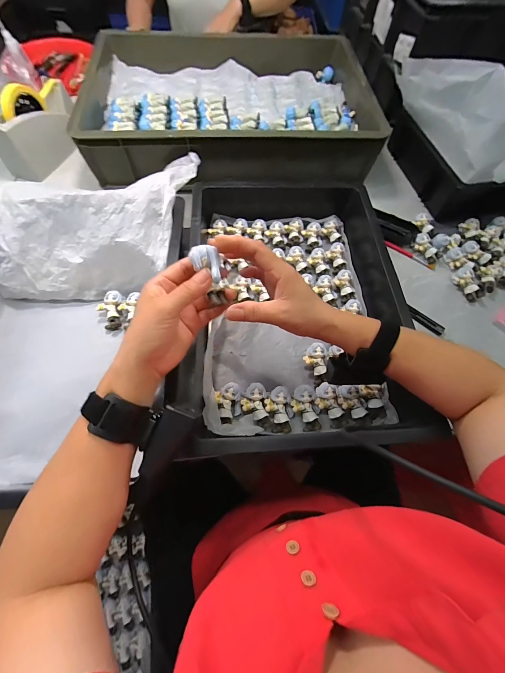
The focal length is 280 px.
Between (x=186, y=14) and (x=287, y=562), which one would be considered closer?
(x=287, y=562)

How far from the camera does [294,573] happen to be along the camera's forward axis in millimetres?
220

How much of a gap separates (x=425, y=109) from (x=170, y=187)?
0.469 metres

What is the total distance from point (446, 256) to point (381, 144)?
0.239m

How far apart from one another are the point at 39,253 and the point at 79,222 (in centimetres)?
7.7

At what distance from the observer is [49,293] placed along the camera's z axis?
1.394 ft

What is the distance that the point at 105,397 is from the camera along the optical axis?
0.233 metres

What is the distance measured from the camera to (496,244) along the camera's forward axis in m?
0.459

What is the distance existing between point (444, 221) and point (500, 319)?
21.2 cm

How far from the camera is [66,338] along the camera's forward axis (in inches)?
16.58

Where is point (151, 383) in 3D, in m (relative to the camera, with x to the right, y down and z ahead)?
(-0.092, 0.043, 0.253)

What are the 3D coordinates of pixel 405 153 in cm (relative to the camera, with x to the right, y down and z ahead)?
(31.2, -37.2, 56.3)

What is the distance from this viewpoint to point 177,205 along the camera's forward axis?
0.436 metres

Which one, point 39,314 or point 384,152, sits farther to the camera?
point 384,152

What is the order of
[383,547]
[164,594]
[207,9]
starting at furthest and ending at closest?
[207,9] > [164,594] > [383,547]

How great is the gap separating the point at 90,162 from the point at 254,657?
0.675m

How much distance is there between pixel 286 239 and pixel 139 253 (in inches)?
10.38

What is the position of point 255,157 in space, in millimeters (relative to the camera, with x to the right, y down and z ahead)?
(7, -358, 553)

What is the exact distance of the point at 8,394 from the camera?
37.5cm

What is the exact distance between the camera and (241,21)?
68.5 cm

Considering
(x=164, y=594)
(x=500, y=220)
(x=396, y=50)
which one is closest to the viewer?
(x=164, y=594)

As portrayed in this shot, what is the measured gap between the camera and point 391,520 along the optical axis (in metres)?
0.224

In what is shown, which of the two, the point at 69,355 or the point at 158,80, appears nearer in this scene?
the point at 69,355
